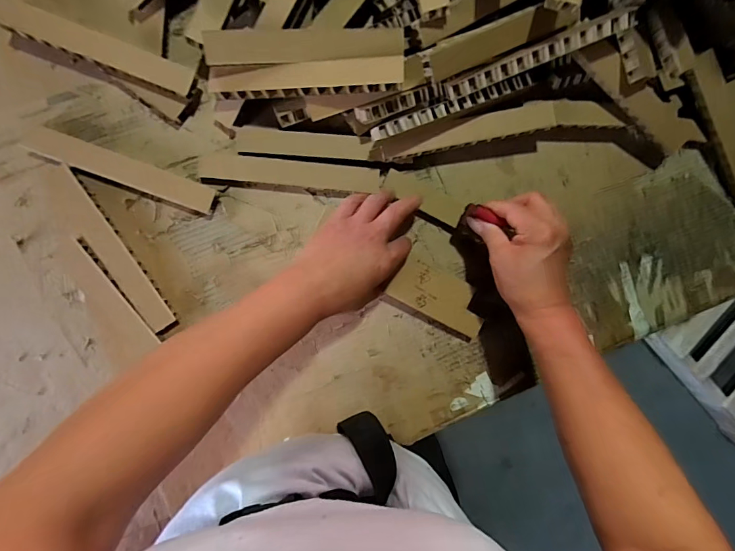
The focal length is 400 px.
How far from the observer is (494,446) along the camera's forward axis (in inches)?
49.35

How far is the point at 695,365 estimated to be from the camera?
3.871 ft

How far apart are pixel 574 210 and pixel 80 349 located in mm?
613

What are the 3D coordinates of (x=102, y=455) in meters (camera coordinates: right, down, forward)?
(-0.141, 0.096, 0.213)

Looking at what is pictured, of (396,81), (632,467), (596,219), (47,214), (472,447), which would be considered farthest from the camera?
(472,447)

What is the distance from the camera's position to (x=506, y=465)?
1.229 metres

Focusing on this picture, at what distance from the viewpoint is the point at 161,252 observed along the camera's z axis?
0.456m

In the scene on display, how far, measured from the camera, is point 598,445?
32.7 cm

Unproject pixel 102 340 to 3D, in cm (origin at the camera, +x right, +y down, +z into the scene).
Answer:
(-29.3, 7.2, 44.3)

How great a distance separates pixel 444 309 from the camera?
1.555 feet

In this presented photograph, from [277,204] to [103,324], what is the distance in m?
0.233

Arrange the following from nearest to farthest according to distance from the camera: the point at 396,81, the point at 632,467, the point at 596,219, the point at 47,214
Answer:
the point at 632,467, the point at 396,81, the point at 47,214, the point at 596,219

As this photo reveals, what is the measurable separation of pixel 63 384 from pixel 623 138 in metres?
0.730

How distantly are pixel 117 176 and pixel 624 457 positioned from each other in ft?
1.829

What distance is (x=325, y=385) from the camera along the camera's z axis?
481mm

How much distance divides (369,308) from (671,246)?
1.349 ft

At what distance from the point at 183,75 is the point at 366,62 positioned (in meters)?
0.206

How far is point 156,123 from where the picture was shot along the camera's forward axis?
0.457m

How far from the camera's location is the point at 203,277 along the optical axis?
462mm

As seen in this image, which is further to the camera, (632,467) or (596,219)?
(596,219)

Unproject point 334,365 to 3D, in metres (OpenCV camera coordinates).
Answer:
(-0.040, 0.108, 0.481)

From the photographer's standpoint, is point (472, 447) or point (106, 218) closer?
point (106, 218)
